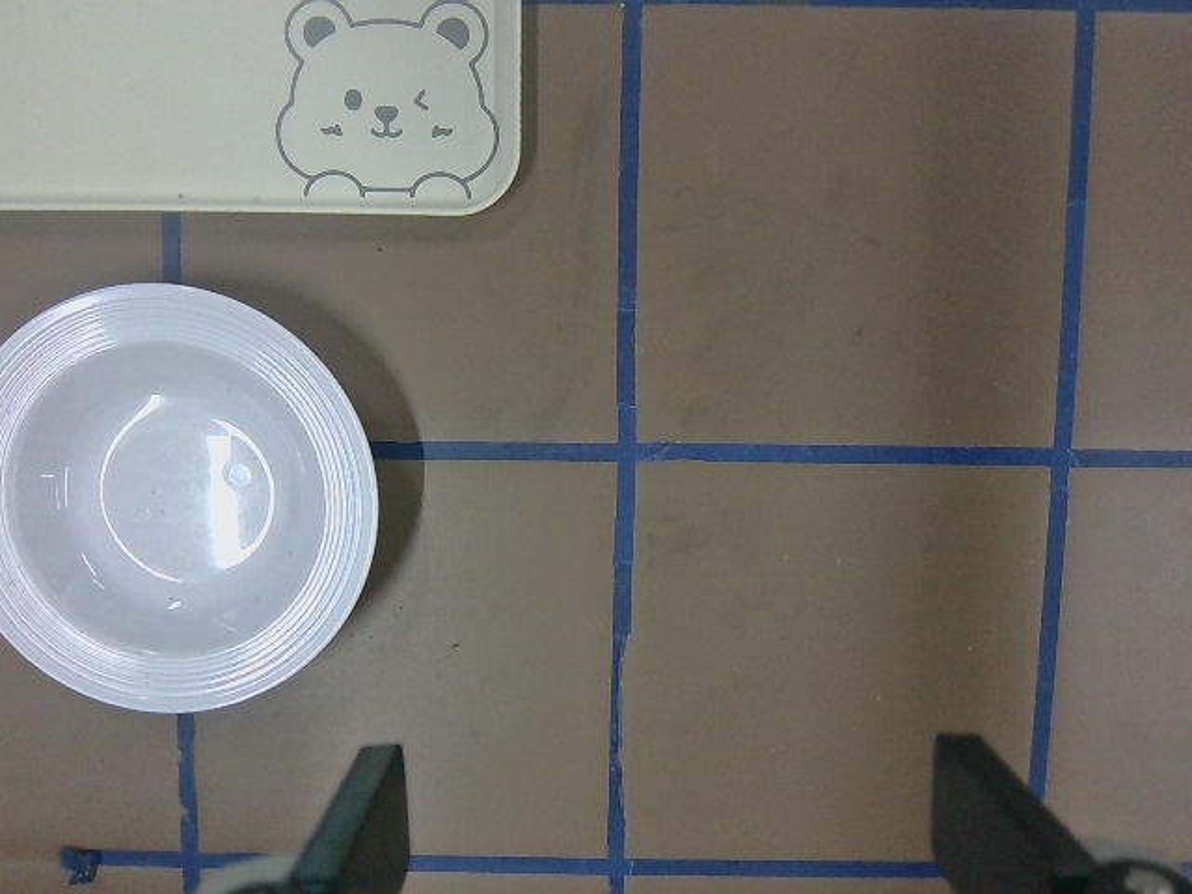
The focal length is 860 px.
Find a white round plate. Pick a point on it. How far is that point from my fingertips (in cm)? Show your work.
Where the fingertips would meet: at (665, 765), depth ≈ 16.0 cm
White round plate: at (189, 479), depth ≈ 46.5 cm
Forward = object depth - fingertip depth = 46.5 - 16.0 = 30.5 cm
Right of the fingertips ≈ -23.7 cm
Down from the fingertips ≈ -3.9 cm
Distance = √(forward² + right² + down²) = √(30.5² + (-23.7)² + (-3.9)²) = 38.8 cm
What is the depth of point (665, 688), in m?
0.482
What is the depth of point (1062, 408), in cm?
46.7
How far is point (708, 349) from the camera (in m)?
0.463
